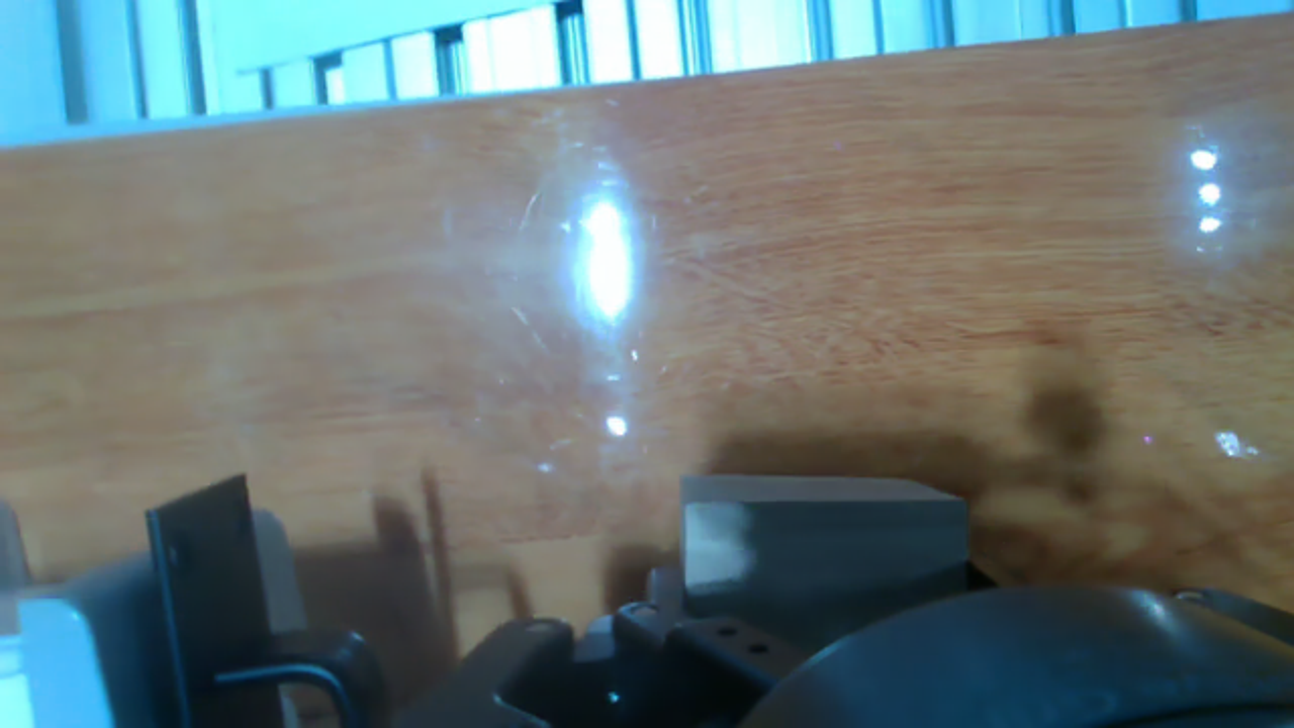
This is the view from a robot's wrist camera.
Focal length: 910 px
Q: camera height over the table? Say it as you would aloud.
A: Thirty-four centimetres.
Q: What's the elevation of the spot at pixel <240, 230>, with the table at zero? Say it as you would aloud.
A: Zero centimetres.
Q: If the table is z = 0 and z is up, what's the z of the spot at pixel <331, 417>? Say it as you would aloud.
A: Zero centimetres.
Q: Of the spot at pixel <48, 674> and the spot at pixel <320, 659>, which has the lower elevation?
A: The spot at pixel <320, 659>.
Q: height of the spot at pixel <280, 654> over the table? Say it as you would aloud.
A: Sixteen centimetres.
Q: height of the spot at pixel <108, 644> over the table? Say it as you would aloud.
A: Eighteen centimetres.
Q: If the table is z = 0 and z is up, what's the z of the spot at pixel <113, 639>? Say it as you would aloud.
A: Eighteen centimetres.
